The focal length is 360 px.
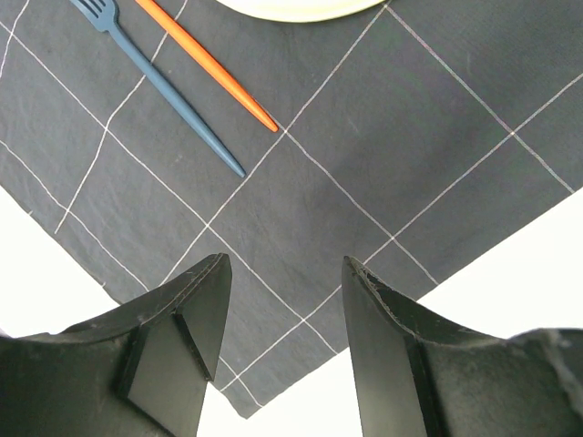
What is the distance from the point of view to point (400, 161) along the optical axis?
0.208 metres

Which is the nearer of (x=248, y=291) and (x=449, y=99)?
(x=449, y=99)

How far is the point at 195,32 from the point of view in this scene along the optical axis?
219 mm

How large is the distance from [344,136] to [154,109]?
131 millimetres

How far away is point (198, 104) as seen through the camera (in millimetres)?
233

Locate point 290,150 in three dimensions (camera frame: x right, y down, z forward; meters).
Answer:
(-0.003, -0.045, 0.225)

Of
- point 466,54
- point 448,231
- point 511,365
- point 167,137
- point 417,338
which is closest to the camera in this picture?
point 511,365

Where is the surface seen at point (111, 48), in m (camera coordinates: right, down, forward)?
(-0.123, -0.116, 0.237)

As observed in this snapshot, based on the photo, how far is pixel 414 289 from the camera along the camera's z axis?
22.8 cm

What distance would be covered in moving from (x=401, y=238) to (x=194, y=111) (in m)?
0.157

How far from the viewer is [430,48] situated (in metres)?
0.186

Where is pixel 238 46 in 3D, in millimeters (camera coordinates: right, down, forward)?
(-35, -106, 214)

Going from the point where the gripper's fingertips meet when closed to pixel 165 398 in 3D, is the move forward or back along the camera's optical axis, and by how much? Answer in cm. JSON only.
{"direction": "back", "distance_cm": 7.2}

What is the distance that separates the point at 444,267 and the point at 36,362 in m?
0.214

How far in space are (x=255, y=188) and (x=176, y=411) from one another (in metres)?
0.167

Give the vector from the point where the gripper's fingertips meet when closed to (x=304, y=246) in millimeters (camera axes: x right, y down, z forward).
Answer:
(11, 0, 91)

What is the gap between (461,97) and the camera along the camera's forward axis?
0.621 ft

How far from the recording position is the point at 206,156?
9.47 inches

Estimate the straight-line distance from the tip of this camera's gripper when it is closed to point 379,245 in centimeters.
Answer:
9.6

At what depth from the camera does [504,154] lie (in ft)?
0.628

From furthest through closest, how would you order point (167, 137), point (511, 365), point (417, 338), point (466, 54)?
point (167, 137) > point (466, 54) > point (417, 338) > point (511, 365)

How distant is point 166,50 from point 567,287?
282 mm

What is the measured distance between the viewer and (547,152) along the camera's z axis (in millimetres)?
186

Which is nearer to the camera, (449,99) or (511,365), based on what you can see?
(511,365)

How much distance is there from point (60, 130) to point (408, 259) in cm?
27.0

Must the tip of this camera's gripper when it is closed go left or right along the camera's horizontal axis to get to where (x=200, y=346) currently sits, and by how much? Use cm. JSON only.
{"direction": "left", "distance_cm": 2.3}

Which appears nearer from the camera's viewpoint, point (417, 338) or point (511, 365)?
point (511, 365)
